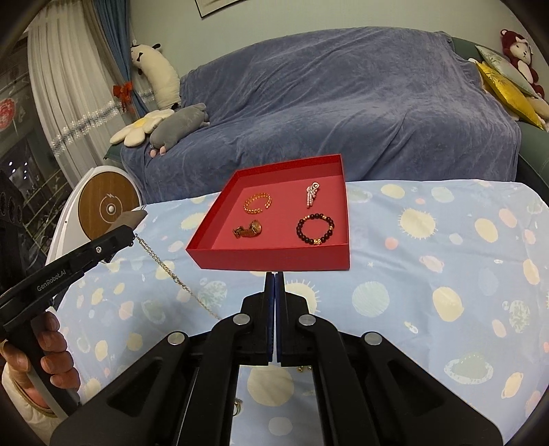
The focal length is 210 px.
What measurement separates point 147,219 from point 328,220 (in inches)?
19.78

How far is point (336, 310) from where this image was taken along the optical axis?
8.85 inches

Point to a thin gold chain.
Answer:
(172,274)

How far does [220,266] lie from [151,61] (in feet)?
6.59

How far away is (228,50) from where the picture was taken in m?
1.21

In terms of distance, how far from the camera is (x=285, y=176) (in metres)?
0.45

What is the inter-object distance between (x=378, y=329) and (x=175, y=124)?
4.455 ft

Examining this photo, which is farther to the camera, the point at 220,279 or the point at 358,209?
the point at 358,209

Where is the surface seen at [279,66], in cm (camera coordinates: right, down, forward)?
(3.0, -90.2, 98.0)

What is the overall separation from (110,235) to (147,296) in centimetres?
23.3

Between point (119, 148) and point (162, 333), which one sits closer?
point (162, 333)

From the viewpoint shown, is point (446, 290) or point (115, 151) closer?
point (446, 290)

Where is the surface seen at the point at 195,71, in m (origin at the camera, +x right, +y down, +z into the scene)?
(-0.618, -1.185, 1.259)

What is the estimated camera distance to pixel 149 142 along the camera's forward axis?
44.42 inches

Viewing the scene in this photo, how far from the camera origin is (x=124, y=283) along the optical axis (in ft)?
1.18

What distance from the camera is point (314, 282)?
0.26 meters

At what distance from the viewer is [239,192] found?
48.1 cm

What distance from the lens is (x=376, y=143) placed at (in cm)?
68.6
